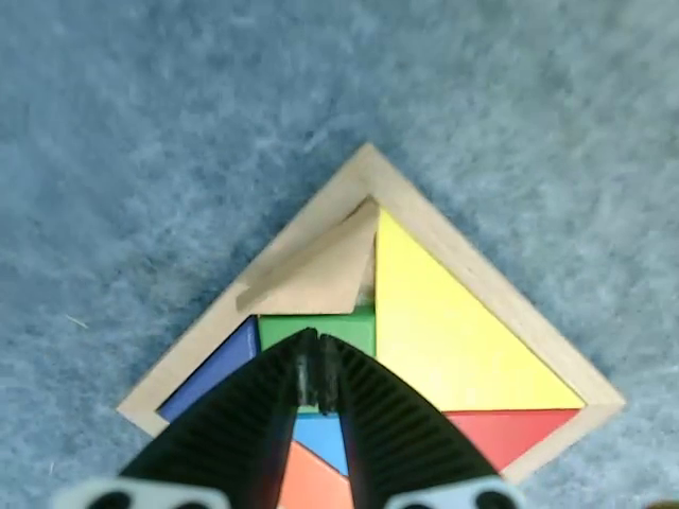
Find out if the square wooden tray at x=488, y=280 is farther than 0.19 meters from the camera no
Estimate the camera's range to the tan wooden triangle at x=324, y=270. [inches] 5.5 inches
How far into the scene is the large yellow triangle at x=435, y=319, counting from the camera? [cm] 14.5 centimeters
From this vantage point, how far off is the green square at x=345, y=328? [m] 0.146 meters
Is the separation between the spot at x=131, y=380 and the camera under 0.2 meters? yes
